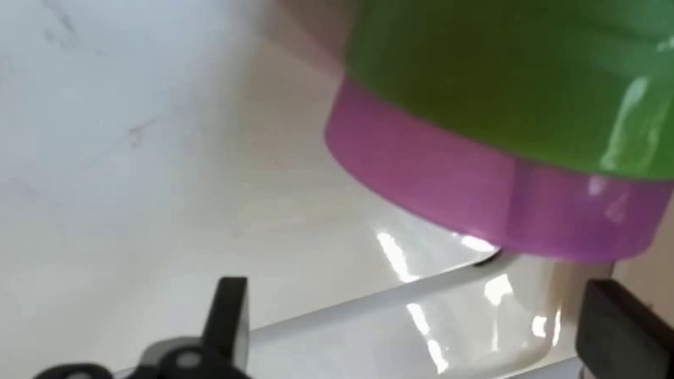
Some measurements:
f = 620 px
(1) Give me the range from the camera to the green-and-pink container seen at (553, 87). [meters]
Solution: It's about 0.115 m away.
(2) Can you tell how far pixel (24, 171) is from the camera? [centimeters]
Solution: I'd say 15.7 cm.
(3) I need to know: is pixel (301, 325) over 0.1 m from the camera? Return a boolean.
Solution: True
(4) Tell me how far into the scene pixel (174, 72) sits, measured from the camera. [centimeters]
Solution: Approximately 15.5 cm.
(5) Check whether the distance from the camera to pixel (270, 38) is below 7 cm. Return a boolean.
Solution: False
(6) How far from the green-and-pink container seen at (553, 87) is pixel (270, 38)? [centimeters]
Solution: Around 7.3 cm.
